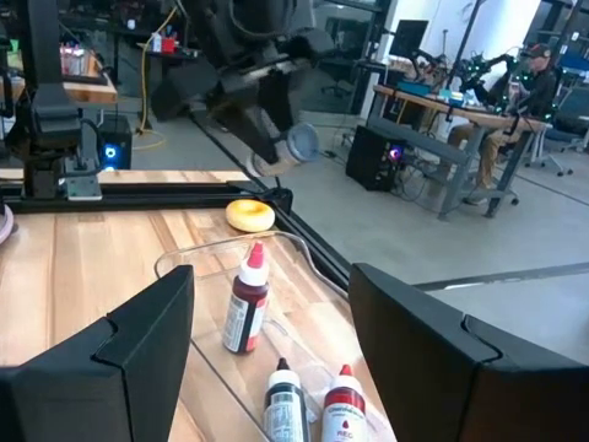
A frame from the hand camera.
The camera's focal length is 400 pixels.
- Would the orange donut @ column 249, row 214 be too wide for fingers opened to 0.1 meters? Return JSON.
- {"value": false}
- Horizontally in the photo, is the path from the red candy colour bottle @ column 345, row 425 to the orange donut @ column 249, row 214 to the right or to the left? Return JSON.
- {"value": "left"}
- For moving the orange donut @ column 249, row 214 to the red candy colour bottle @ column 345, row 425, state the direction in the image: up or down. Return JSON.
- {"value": "down"}
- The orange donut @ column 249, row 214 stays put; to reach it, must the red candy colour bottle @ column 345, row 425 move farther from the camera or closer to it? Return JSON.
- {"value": "farther"}
